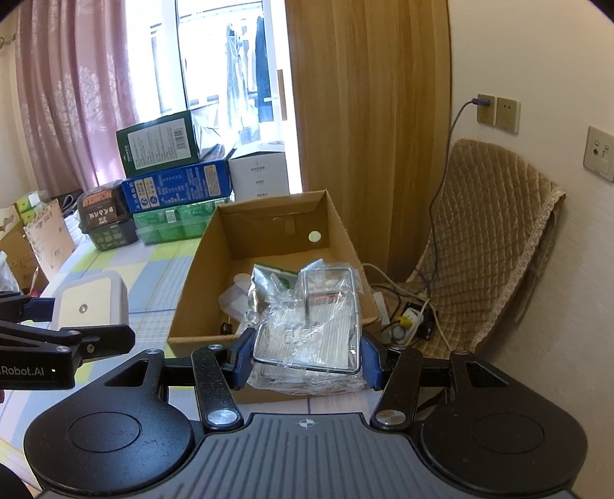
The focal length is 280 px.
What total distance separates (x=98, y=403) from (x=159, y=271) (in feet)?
1.96

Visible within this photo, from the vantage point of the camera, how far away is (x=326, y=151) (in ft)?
2.57

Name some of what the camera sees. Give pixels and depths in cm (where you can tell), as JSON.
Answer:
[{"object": "night light", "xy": [90, 303], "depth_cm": 15.7}, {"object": "clear plastic-wrapped packet", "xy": [311, 334]}, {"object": "padded chair", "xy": [491, 238], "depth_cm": 59.3}]

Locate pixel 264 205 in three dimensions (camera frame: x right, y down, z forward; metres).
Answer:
(-0.075, -0.111, 0.519)

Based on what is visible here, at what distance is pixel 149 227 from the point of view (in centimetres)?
64.5

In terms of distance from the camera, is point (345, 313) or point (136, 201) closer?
point (345, 313)

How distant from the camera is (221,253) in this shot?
0.50 metres

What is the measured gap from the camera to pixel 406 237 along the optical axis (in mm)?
993

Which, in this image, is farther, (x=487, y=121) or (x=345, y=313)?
(x=487, y=121)

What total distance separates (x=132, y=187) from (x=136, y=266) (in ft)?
0.64

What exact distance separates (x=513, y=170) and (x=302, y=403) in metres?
0.63

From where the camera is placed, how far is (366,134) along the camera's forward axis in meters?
0.77

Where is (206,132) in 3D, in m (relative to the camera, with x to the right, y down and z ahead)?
(-0.240, -0.324, 0.618)

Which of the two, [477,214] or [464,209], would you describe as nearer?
[477,214]

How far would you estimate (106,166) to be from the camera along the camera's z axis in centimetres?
139.8

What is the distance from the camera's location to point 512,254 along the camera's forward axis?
20.23 inches

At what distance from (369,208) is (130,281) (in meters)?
0.73

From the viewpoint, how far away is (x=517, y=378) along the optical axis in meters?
0.59
